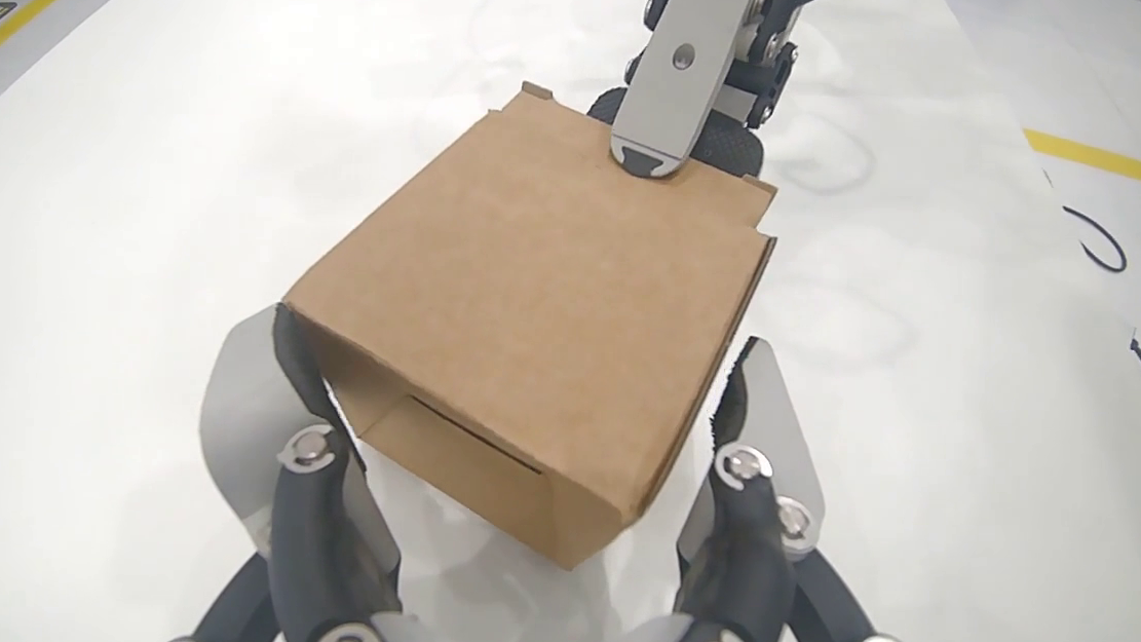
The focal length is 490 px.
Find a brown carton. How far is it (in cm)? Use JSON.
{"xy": [536, 268], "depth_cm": 10.9}
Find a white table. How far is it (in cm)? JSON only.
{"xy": [116, 146], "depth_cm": 22.4}
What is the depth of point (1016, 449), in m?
0.180
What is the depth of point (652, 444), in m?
0.091
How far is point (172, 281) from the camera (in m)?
0.188
